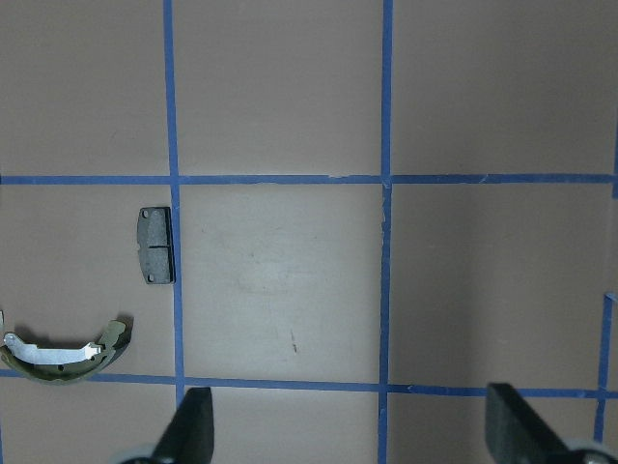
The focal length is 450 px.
The distance from the camera to pixel (x=140, y=303) is 52.9 centimeters.
Measured from the camera, the farther of pixel (x=127, y=361) and pixel (x=478, y=27) is pixel (x=127, y=361).
The z-distance from the camera to pixel (x=435, y=68) is 47.4 centimeters.
Pixel (x=50, y=356) and pixel (x=85, y=209) are 17.7 centimeters apart.
The real-world distance between pixel (x=127, y=361) and pixel (x=140, y=303) is approximately 7.4 centimeters.
